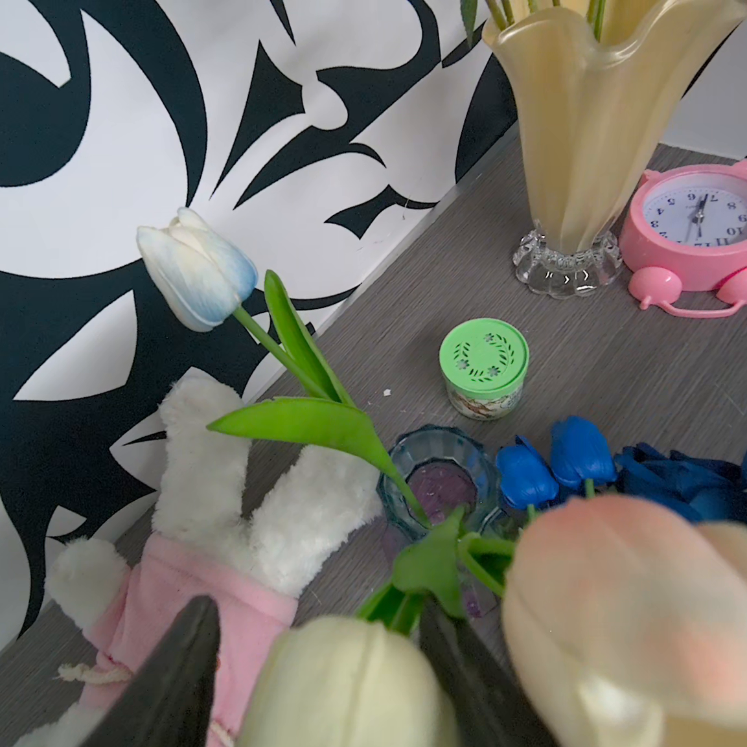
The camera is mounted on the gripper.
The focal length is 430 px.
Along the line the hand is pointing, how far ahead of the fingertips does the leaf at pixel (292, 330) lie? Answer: Around 5.7 inches forward.
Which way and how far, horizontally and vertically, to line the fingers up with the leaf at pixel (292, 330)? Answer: Jog 0.4 inches to the left and 0.3 inches up.
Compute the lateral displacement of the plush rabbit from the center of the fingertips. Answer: Should be 1.6 inches to the left.
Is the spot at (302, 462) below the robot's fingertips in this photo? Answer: No.
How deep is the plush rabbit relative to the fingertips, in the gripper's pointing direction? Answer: The plush rabbit is 6.0 inches ahead.
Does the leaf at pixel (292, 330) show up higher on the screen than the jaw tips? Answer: Yes.
